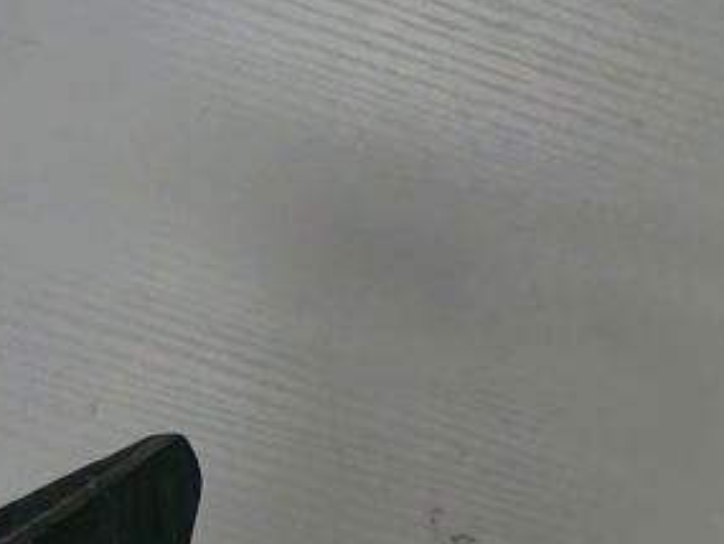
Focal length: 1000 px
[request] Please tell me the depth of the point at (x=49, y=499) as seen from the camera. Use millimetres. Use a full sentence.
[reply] The camera is separated from the point at (x=49, y=499) by 119 millimetres.
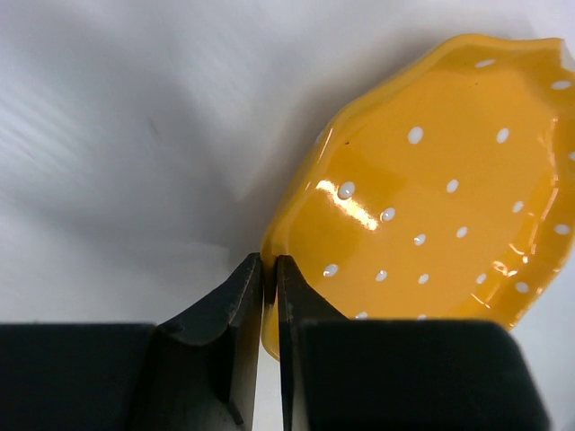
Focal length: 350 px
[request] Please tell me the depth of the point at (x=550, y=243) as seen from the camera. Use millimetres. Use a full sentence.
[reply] The camera is separated from the point at (x=550, y=243) by 200 millimetres.
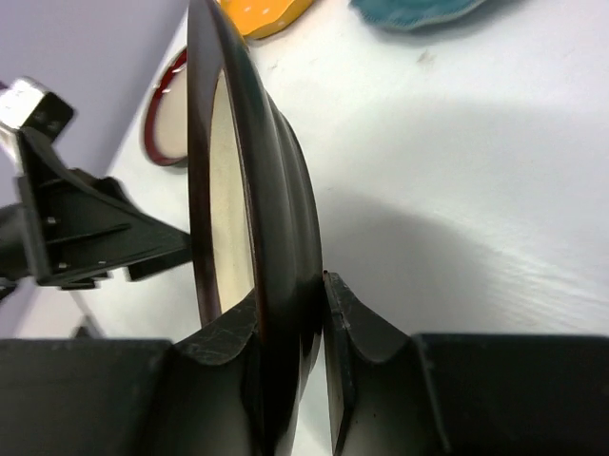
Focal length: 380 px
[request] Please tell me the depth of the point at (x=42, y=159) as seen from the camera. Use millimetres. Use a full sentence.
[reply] The camera is separated from the point at (x=42, y=159) by 231 millimetres.
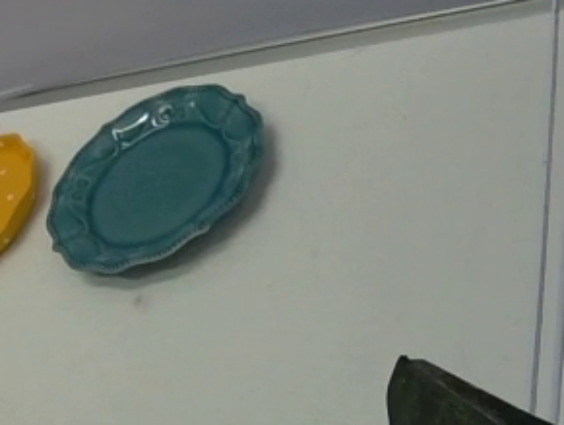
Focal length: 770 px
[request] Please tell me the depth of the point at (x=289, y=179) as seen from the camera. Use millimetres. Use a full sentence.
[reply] The camera is separated from the point at (x=289, y=179) by 602 millimetres.
